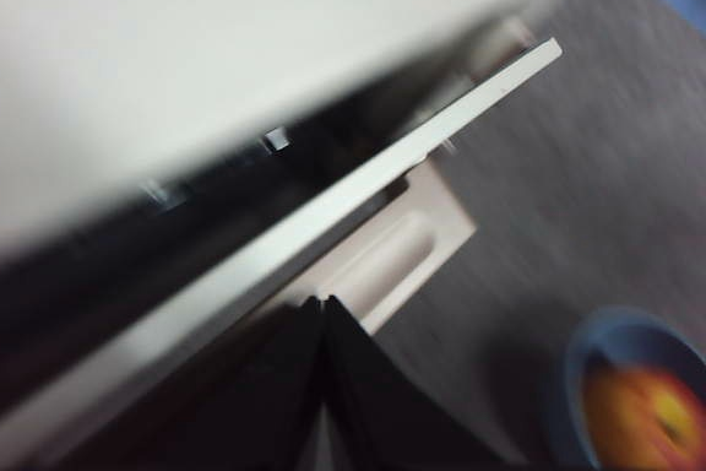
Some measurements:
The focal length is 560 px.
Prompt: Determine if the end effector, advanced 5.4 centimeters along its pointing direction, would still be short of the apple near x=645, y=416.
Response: Yes.

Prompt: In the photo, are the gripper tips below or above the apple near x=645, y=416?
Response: Above.

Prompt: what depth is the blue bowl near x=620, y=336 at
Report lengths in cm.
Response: About 34.6 centimeters.

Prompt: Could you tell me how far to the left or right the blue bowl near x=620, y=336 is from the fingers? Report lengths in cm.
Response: 18.3 centimeters to the right.

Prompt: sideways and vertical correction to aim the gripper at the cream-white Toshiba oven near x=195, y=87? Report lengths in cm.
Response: 2.7 centimeters to the left; 4.8 centimeters up.

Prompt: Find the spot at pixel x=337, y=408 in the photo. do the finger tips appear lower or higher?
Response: Higher.

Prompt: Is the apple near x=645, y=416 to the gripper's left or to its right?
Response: Right.

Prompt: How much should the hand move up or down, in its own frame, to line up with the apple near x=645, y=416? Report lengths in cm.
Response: 15.0 centimeters down.

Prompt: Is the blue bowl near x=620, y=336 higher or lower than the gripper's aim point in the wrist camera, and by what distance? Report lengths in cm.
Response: 14.3 centimeters down.

